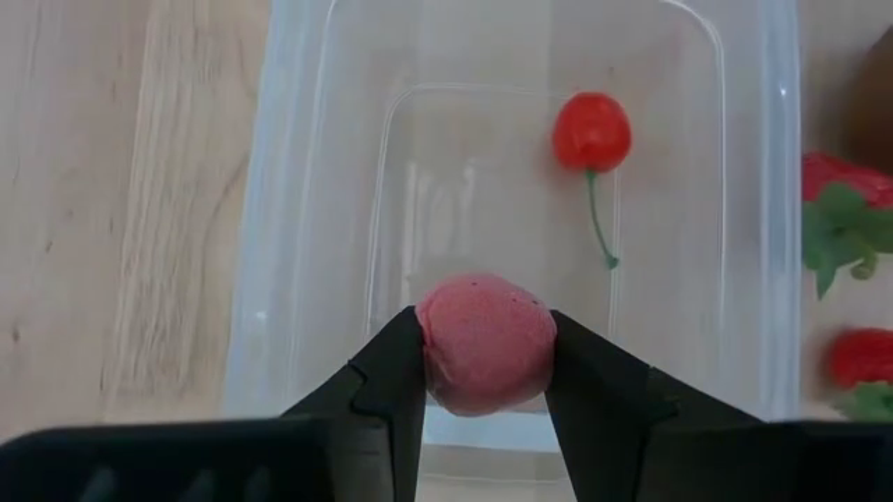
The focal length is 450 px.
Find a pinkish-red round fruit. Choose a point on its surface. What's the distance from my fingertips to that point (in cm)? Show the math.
Where the fingertips would meet: pixel (492, 334), depth ≈ 11.0 cm
Pinkish-red round fruit: pixel (486, 342), depth ≈ 8.9 cm
Forward = object depth - fingertip depth = 8.9 - 11.0 = -2.1 cm
Right of the fingertips ≈ -0.3 cm
Down from the fingertips ≈ -0.2 cm
Total distance = sqrt(forward^2 + right^2 + down^2) = sqrt((-2.1)^2 + (-0.3)^2 + (-0.2)^2) = 2.1 cm
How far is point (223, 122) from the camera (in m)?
0.152
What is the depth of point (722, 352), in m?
0.150
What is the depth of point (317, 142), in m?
0.152
